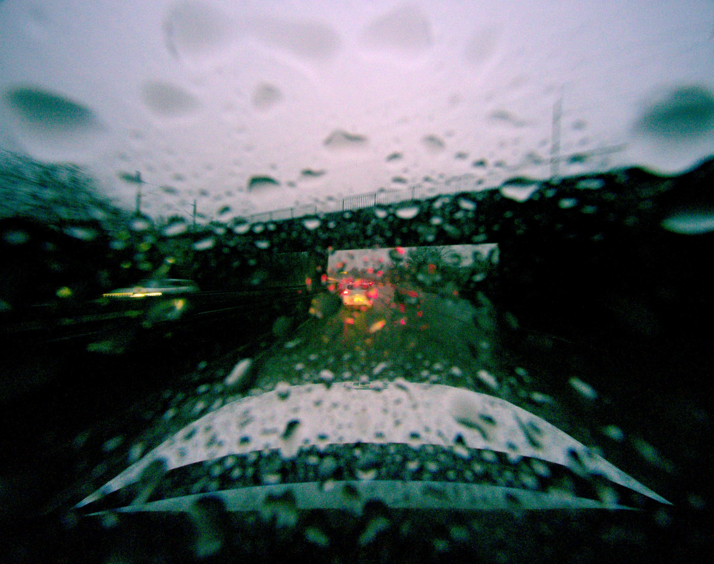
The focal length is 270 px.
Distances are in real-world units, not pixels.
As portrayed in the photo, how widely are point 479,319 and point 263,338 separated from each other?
26.7 ft

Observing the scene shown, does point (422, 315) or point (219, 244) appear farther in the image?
point (219, 244)

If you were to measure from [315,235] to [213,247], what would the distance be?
15934mm

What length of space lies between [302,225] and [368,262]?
34.0 ft

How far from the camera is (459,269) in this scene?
123ft

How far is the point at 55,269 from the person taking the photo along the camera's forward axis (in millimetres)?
18107

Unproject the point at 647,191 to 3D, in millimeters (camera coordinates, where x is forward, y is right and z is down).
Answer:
(10420, 11127, -3435)

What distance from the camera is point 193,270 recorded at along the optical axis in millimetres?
31180

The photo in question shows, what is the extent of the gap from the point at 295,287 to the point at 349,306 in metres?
8.15

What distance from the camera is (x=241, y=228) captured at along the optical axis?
25.2 metres

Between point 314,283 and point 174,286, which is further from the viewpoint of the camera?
point 314,283

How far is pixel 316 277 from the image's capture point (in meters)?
23.6

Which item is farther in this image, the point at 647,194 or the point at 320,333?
the point at 647,194

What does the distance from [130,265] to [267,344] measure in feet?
92.3

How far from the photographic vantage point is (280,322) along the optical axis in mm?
9372

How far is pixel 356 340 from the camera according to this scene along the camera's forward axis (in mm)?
13522

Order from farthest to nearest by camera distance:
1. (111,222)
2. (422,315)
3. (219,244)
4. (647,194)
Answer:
(219,244), (111,222), (422,315), (647,194)

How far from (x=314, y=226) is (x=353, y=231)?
3984 millimetres

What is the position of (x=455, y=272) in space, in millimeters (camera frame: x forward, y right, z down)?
(37655, 13133, -1155)

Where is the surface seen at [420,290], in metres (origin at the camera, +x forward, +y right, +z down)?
(19.33, 4.24, 0.73)

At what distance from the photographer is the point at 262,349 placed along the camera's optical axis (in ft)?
19.5

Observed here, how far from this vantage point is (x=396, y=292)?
19.3 metres

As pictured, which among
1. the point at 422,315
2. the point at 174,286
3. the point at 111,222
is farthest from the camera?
the point at 111,222
